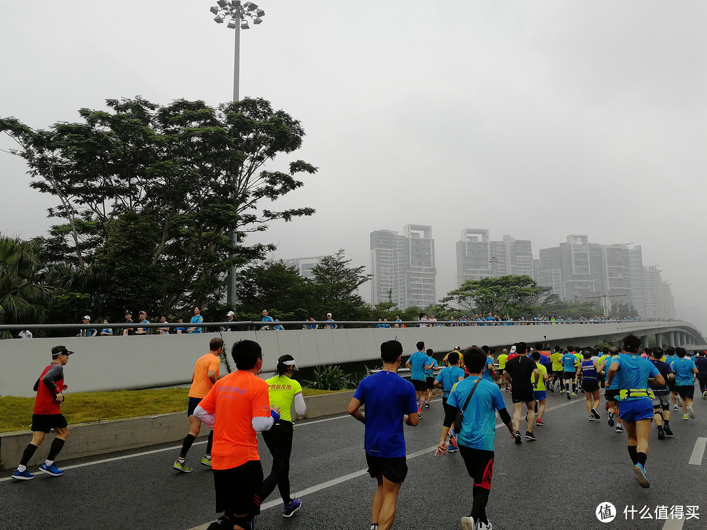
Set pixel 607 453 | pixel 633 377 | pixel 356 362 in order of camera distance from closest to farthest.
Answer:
pixel 633 377
pixel 607 453
pixel 356 362

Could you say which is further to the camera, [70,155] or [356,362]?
[70,155]

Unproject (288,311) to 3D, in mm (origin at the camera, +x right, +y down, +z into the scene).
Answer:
(-4416, 3173, 34094)

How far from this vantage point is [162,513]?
5.23 metres

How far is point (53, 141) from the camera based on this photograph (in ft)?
80.4

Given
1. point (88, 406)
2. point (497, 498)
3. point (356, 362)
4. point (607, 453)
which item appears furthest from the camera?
point (356, 362)

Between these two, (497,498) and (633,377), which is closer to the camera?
(497,498)

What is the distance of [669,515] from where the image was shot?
5.08m

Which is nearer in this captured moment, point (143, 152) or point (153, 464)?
point (153, 464)

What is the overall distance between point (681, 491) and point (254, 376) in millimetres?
5272

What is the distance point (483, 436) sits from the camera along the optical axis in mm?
4844

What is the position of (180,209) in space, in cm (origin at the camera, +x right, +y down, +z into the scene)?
(-990, -316, 2877)

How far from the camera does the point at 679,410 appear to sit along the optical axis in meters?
13.8

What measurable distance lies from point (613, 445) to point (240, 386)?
752 centimetres

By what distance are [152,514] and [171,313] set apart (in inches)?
840

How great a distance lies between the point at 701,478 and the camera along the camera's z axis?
21.2ft

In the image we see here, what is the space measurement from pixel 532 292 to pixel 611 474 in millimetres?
54005

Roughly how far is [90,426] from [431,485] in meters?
5.49

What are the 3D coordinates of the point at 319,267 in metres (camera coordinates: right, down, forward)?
(-3.00, 0.26, 43.97)

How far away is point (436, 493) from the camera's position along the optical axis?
19.3 ft

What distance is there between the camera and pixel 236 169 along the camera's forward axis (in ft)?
95.0

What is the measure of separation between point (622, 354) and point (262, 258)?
2306 centimetres

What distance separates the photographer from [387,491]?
4328 millimetres
